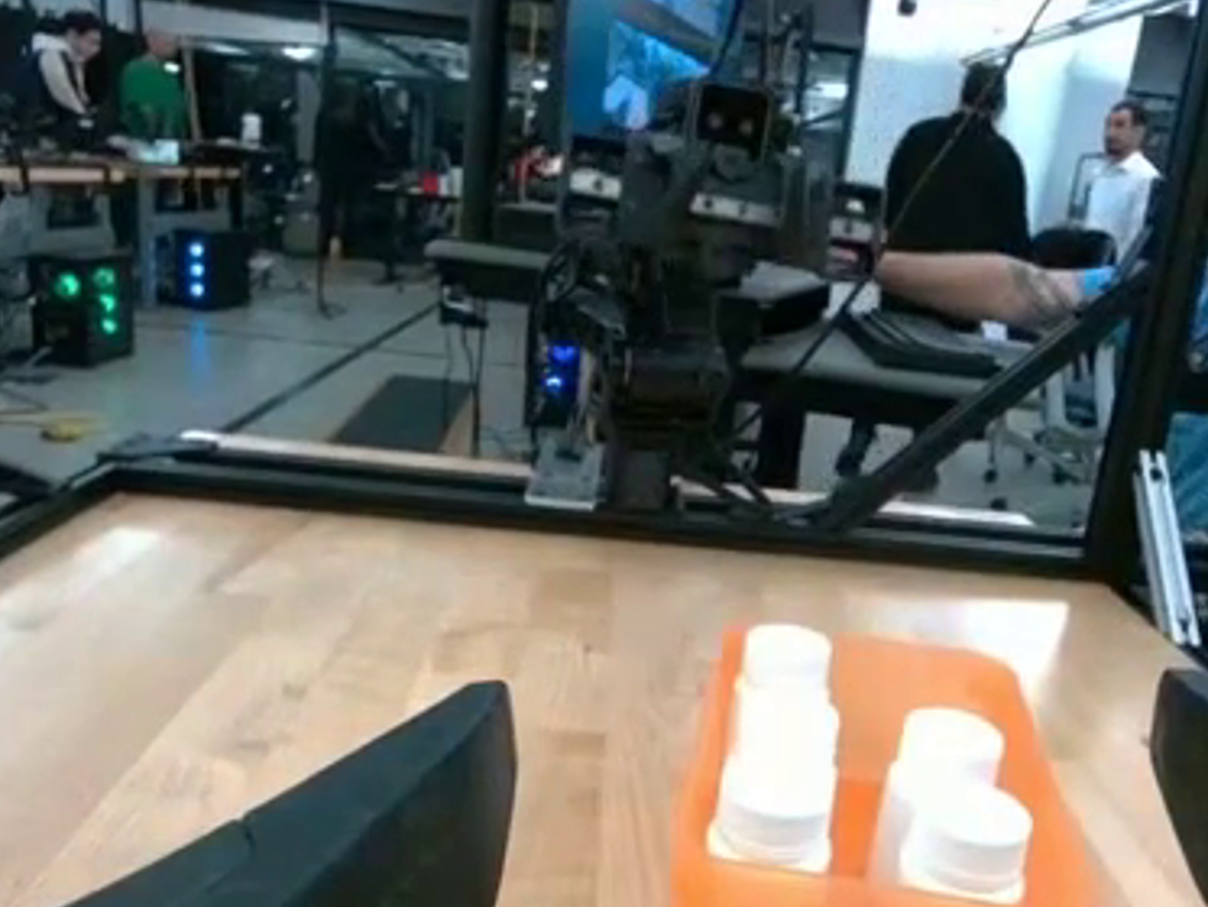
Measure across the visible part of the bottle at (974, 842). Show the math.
True span ≈ 3.6 cm
Endpoints: (910, 833), (1029, 850)
Apparent span = √((1029 − 910)² + (850 − 833)²) = 120 px
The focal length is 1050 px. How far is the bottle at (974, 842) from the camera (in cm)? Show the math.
Depth = focal length × true span ÷ apparent span = 1050 × 3.6 ÷ 120 = 31.5 cm
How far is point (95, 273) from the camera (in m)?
4.115
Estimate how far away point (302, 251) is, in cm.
495.5
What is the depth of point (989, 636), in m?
0.664
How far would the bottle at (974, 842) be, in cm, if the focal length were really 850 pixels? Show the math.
Depth = focal length × true span ÷ apparent span = 850 × 3.6 ÷ 120 = 25.5 cm
